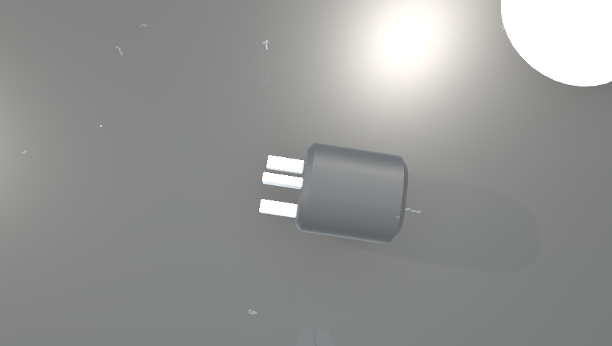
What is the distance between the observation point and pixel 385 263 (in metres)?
0.209

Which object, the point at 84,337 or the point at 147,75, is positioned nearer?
the point at 84,337

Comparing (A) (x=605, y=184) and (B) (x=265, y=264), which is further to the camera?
(A) (x=605, y=184)

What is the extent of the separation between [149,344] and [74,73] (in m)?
0.143

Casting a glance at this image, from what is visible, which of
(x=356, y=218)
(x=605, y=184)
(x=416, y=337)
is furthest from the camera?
(x=605, y=184)

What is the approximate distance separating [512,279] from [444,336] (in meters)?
0.047

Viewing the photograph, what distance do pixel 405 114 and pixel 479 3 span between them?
0.084 metres

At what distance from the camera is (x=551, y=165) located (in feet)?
0.738

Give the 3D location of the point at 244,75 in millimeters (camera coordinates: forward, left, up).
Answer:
(221, 33, 53)

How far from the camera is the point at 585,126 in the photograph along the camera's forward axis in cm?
23.1

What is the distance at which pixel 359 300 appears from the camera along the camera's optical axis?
0.671 ft

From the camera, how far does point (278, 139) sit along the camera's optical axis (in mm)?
216

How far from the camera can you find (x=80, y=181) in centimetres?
20.5

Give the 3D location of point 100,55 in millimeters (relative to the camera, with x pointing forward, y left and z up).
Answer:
(218, 109, 62)

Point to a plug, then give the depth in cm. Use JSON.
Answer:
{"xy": [342, 192], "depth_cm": 17.3}

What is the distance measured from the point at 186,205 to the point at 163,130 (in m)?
0.042

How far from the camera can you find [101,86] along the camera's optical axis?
21.5cm

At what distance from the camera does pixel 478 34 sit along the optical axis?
0.236 m
